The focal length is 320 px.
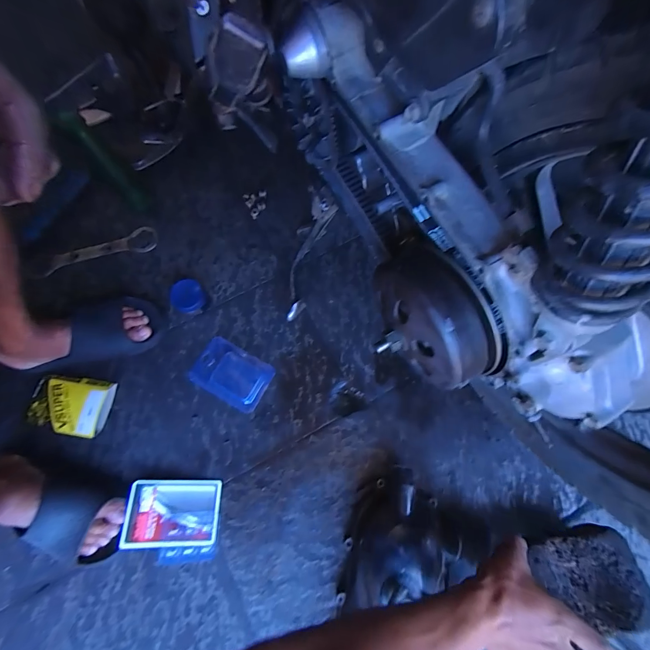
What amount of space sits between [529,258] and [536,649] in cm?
39.6

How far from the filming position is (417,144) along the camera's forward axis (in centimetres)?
26.2

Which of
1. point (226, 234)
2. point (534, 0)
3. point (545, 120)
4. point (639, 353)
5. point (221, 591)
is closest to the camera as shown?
point (534, 0)

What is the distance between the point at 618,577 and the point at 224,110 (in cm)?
69.8

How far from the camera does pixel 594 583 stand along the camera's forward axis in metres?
0.411

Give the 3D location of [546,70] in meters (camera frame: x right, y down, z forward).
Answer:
(0.138, -0.158, 0.198)

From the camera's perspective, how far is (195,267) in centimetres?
63.8

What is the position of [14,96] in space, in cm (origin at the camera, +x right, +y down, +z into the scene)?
(-15.3, -11.3, 15.8)

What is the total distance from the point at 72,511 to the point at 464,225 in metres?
0.630

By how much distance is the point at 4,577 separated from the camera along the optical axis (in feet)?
1.586

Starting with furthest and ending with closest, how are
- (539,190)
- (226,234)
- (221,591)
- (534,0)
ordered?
(226,234)
(221,591)
(539,190)
(534,0)

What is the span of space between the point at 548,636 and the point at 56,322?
791 millimetres

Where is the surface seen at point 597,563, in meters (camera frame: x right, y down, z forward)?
(0.354, 0.311, 0.416)

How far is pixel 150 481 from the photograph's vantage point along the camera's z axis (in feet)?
1.665

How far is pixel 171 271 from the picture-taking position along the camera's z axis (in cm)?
63.2

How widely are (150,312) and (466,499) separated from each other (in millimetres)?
633

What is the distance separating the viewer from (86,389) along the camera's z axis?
55.2 centimetres

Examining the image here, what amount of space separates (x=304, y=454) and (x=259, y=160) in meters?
0.636

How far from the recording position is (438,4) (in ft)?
0.541

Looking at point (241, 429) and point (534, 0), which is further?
point (241, 429)

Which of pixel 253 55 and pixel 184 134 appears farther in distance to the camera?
pixel 184 134

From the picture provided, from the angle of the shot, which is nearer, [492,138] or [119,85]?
[492,138]

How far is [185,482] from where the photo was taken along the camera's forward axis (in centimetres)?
51.3
